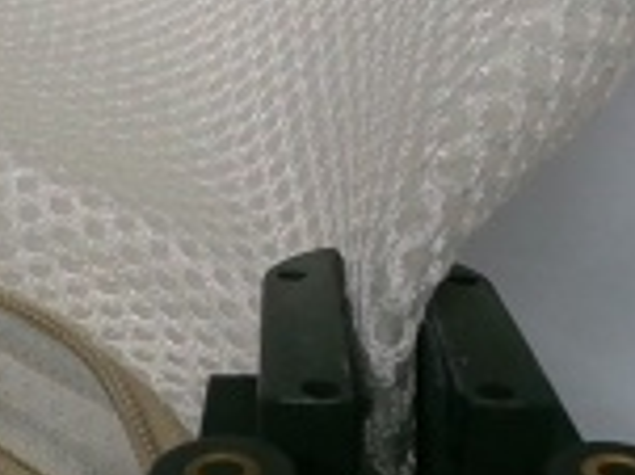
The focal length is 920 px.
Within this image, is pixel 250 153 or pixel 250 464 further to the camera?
pixel 250 153

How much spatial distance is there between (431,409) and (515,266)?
0.200 feet

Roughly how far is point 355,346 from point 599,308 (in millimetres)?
59

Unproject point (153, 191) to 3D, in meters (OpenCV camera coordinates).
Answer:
(-0.023, -0.006, 0.129)

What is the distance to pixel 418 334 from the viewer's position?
92 mm

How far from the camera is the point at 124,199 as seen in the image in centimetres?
12.5

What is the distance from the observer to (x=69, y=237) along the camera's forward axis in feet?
0.396

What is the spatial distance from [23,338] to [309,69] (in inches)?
2.38

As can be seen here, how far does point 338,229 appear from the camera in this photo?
4.63 inches

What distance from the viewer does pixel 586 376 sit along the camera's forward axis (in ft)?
0.427

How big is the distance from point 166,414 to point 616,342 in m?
0.067

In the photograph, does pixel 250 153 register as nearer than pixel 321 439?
No

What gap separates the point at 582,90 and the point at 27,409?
0.076 meters

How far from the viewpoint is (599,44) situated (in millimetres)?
103

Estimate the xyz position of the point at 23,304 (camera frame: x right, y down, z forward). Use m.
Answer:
(-0.038, 0.009, 0.118)

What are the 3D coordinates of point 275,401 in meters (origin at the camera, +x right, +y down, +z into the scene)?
(-0.003, 0.014, 0.075)

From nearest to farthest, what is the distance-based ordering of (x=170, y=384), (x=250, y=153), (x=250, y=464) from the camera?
(x=250, y=464), (x=170, y=384), (x=250, y=153)

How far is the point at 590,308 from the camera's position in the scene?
135 mm

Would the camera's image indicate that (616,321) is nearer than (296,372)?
No

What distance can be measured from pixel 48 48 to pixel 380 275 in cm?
9.2

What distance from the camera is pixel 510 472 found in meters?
0.073

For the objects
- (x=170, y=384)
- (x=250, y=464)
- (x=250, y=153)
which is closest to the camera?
(x=250, y=464)

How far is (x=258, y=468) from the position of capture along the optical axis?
6.8 cm
